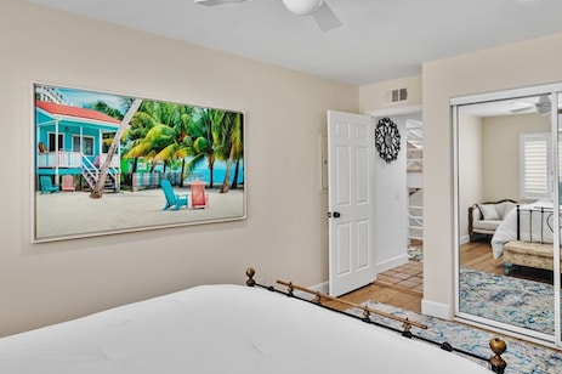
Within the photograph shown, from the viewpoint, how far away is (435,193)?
348cm

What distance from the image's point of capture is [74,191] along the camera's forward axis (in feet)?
8.59

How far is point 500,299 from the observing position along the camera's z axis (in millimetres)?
3258

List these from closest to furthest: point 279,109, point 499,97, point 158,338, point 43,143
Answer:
point 158,338 → point 43,143 → point 499,97 → point 279,109

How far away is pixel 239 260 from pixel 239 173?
790 millimetres

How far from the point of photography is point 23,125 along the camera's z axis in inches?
96.2

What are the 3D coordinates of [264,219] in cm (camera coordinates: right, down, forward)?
(-15, 30, 369)

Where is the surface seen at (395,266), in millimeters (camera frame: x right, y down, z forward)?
(1616, 1108, 5210)

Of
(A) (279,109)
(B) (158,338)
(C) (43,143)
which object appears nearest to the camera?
(B) (158,338)

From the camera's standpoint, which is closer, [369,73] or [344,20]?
[344,20]

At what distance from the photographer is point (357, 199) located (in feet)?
14.1

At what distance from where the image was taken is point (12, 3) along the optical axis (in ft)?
7.79

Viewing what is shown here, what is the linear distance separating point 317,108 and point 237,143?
1.17 m

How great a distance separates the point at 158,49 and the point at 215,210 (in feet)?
4.50

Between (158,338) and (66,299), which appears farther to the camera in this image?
(66,299)

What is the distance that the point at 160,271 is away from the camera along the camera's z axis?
303cm

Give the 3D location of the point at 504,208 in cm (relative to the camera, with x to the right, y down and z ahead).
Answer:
(198, 19, 314)

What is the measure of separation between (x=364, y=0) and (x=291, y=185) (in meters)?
2.06

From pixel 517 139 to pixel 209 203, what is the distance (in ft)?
8.82

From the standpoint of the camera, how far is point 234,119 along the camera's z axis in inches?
133

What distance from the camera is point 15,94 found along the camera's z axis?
2413 mm

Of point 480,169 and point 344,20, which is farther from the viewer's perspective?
point 480,169

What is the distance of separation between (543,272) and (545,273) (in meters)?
0.02
